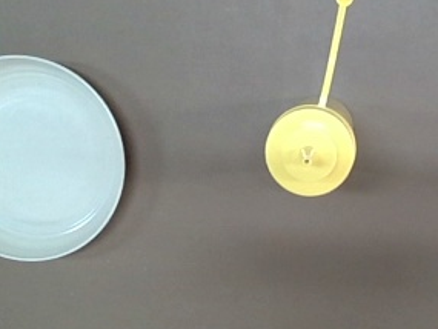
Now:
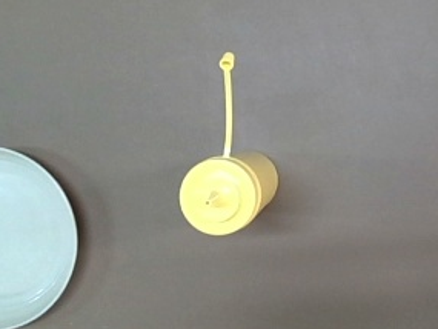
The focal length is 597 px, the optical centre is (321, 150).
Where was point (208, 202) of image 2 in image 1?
[303, 158]
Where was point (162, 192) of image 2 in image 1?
[223, 131]
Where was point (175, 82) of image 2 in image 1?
[251, 8]
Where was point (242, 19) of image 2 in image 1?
out of view
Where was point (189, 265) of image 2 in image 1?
[244, 213]
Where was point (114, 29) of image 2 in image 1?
out of view
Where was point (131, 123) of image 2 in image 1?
[195, 49]
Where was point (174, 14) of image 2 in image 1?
out of view
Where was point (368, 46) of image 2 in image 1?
out of view
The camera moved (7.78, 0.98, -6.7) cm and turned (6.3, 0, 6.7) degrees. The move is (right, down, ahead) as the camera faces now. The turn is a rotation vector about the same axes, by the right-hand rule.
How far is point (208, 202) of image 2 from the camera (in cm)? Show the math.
Same point in image 1: (303, 158)
Lens distortion: small
Corrected for the turn = (303, 158) rotated by (-6.3, 0, -6.7) degrees = (308, 226)
Shift in x = 308 - 208 = 100 px
Pixels from centre = 308 - 321 = -13 px
Depth = (focal length × move right - pixels from centre × move ahead) / shift = (597 × 7.78 - (-13) × (-6.7)) / 100 = (4644.66 - 87.1) / 100 = 4557.56 / 100 = 45.6 cm
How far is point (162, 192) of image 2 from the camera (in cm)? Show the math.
Same point in image 1: (223, 131)
Lens distortion: small
Corrected for the turn = (223, 131) rotated by (-6.3, 0, -6.7) degrees = (225, 208)
Shift in x = 225 - 162 = 63 px
Pixels from centre = 225 - 321 = -96 px
Depth = (focal length × move right - pixels from centre × move ahead) / shift = (597 × 7.78 - (-96) × (-6.7)) / 63 = (4644.66 - 643.2) / 63 = 4001.46 / 63 = 63.5 cm
